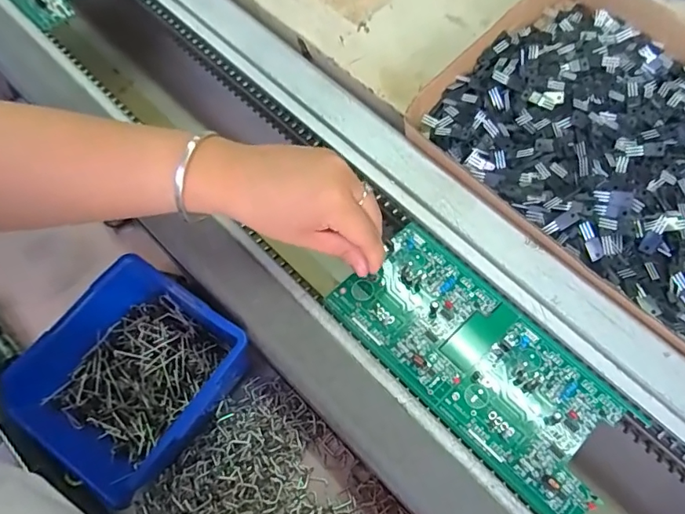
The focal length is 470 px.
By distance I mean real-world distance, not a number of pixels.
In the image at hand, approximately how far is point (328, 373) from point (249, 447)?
0.289 ft

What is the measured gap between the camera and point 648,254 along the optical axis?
0.319 m

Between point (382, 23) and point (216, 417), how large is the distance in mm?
388

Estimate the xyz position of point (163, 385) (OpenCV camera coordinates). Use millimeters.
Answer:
(-127, 95, 357)

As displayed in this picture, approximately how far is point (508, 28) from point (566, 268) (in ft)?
0.733

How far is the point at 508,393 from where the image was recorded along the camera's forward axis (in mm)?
299

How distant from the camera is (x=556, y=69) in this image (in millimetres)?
378

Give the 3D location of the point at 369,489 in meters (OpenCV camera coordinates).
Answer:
(0.020, 0.165, 0.323)

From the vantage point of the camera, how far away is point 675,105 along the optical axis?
347 millimetres

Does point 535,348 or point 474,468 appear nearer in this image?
point 474,468

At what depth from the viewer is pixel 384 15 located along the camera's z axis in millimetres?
481

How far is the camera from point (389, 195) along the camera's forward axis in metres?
0.377

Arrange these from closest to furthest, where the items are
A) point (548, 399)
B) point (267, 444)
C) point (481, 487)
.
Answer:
point (481, 487)
point (548, 399)
point (267, 444)

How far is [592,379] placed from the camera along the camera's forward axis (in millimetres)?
298

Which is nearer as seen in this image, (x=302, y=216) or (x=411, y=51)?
(x=302, y=216)

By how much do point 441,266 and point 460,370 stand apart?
3.14 inches

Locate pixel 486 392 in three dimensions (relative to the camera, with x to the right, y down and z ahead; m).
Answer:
(0.098, 0.092, 0.302)

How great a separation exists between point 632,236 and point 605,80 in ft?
0.439

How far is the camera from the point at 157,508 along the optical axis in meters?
0.332

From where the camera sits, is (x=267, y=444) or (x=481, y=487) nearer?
(x=481, y=487)

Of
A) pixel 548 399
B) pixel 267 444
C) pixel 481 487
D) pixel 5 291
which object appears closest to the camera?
pixel 481 487

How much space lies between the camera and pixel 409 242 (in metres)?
0.359

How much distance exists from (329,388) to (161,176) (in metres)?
0.165
